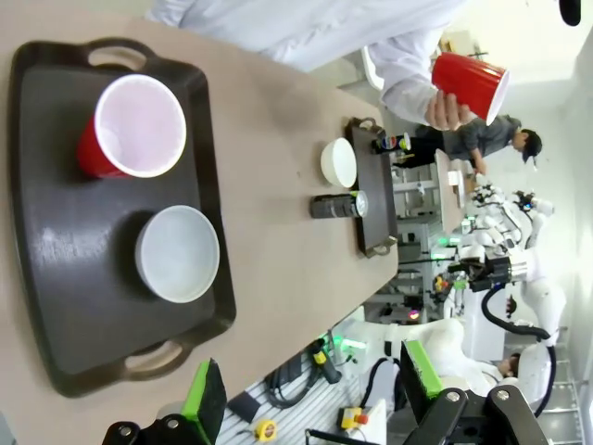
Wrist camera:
Between the point at 141,121 and the point at 173,286, which is at greater depth?
Answer:
That's the point at 173,286.
How far is the point at 173,286 located from the point at 223,286 in centimetres?
Answer:
Straight line: 9.0 cm.
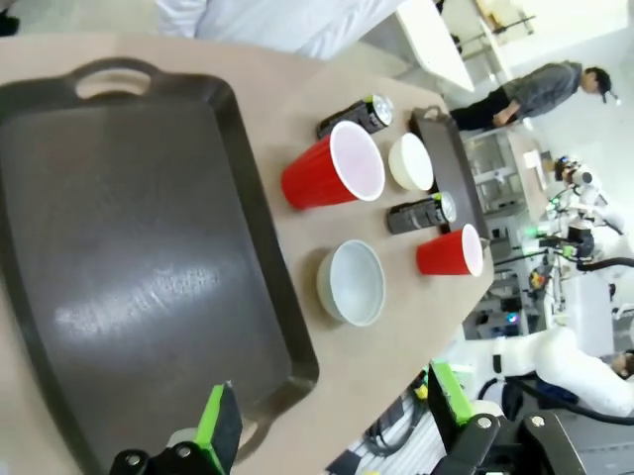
Between the point at 230,60 and the point at 554,312, which is at greater depth?
Answer:
That's the point at 554,312.
How far is the point at 235,330 located from the point at 177,354 in centimetres?
Answer:
Straight line: 7.1 cm.
